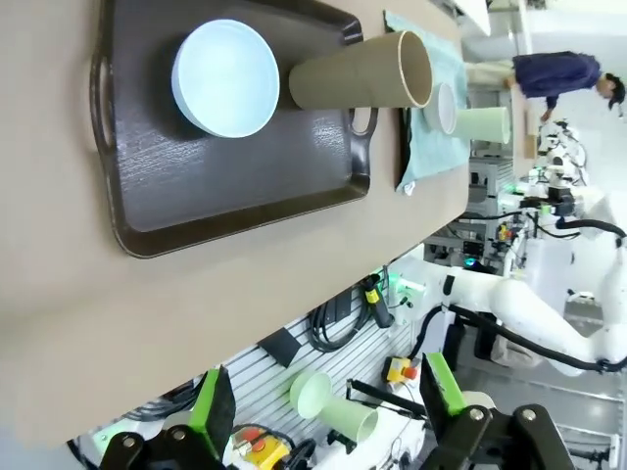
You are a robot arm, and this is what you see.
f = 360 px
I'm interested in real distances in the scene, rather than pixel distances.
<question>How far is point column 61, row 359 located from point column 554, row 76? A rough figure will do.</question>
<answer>The actual distance between point column 61, row 359 and point column 554, row 76 is close to 281 centimetres.</answer>
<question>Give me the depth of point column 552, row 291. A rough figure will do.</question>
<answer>Point column 552, row 291 is at a depth of 210 centimetres.</answer>
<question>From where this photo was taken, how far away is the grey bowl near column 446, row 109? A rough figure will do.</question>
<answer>The grey bowl near column 446, row 109 is at a depth of 69 centimetres.</answer>
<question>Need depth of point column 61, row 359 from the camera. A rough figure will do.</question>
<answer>The distance from the camera to point column 61, row 359 is 26 centimetres.</answer>
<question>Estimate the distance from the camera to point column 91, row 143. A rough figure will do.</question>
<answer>From the lens, point column 91, row 143 is about 26 centimetres away.</answer>
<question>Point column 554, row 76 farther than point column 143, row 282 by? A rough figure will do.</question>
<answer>Compared with point column 143, row 282, point column 554, row 76 is farther from the lens by 156 centimetres.</answer>
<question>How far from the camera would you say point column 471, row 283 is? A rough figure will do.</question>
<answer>The estimated depth of point column 471, row 283 from the camera is 91 centimetres.</answer>
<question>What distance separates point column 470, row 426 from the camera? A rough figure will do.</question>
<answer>Point column 470, row 426 has a depth from the camera of 8 centimetres.</answer>
